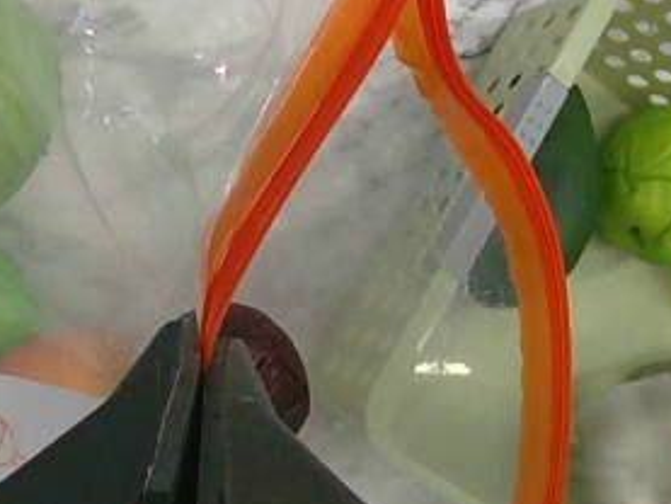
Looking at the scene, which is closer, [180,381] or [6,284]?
[180,381]

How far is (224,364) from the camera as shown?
12.5cm

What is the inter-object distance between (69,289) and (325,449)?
0.436 ft

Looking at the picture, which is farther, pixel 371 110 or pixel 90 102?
pixel 371 110

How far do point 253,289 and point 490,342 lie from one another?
114 mm

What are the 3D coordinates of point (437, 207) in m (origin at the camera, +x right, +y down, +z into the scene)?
(0.041, -0.018, 0.393)

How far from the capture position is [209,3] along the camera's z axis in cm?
36.5

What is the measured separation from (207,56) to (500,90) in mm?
123

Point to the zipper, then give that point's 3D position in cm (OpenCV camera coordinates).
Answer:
(313, 122), at (-0.3, -1.9, 13.6)

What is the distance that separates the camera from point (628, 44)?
0.401 m

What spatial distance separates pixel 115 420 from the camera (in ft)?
0.331

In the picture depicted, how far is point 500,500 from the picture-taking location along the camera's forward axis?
0.436m

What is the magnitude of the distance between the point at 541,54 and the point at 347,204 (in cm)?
9.7

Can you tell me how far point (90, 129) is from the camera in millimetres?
344

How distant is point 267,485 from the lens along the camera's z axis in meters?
0.085

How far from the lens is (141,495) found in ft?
0.270

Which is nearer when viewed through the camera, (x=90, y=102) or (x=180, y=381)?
(x=180, y=381)

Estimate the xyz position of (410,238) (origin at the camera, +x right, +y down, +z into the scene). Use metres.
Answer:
(0.031, -0.006, 0.406)
